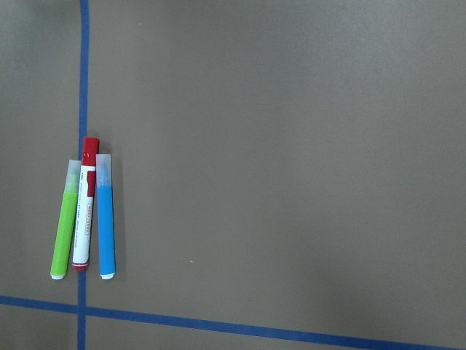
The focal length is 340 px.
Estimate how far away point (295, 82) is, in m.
0.328
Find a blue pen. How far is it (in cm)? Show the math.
Location: (103, 160)
Endpoints: (102, 154), (107, 278)
Size in pixels = sqrt((107 - 102)^2 + (278 - 154)^2) = 124 px
True size: about 13.2 cm
Depth = focal length * true size / size in pixels = 340 * 13.2 / 124 = 36.2 cm
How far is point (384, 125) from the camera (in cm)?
31.3
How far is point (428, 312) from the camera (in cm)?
30.7
